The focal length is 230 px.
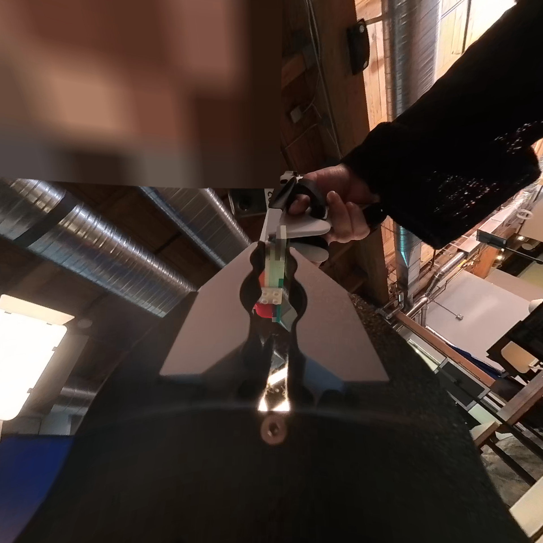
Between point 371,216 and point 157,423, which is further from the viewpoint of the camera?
point 371,216

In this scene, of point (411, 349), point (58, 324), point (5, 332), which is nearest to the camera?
point (411, 349)

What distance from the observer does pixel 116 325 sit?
2.690 m

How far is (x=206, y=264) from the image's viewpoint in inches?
117.14

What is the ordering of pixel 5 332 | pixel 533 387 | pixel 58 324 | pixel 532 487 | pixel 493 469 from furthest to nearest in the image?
pixel 493 469 → pixel 533 387 → pixel 58 324 → pixel 5 332 → pixel 532 487

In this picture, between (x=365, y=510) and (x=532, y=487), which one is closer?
(x=365, y=510)

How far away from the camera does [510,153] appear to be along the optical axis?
0.181 metres

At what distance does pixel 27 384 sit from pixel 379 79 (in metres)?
3.968

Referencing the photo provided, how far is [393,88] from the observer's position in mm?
2102

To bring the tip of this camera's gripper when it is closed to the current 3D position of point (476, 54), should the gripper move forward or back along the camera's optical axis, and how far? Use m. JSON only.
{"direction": "forward", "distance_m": 0.040}

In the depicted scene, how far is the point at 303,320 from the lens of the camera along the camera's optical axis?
82 millimetres

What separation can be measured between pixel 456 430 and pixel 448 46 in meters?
4.184

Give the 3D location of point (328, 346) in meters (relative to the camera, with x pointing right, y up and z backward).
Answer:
(0.018, -0.024, -0.072)

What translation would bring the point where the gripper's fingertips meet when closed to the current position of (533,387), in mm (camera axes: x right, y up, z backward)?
(2147, -961, -1712)

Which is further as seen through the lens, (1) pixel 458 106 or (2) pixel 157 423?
(1) pixel 458 106

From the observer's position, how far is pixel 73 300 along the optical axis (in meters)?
2.398

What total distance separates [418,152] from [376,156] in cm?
3.7

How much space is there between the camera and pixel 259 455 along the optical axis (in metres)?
0.046

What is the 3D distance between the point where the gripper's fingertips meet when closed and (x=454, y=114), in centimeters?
19.9

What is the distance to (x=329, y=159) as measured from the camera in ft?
9.742

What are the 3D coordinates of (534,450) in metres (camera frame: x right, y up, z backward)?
(1.785, -1.216, -1.544)

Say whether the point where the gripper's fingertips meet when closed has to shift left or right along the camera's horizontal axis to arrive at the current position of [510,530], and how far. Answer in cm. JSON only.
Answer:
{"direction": "right", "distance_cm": 4.2}

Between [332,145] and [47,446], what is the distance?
3.384m

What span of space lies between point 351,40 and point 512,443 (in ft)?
22.140

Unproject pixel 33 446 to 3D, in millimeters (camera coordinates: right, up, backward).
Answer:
(-1129, -831, -1082)

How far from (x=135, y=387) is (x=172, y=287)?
219.5cm

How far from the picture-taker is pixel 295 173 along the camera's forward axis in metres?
0.255
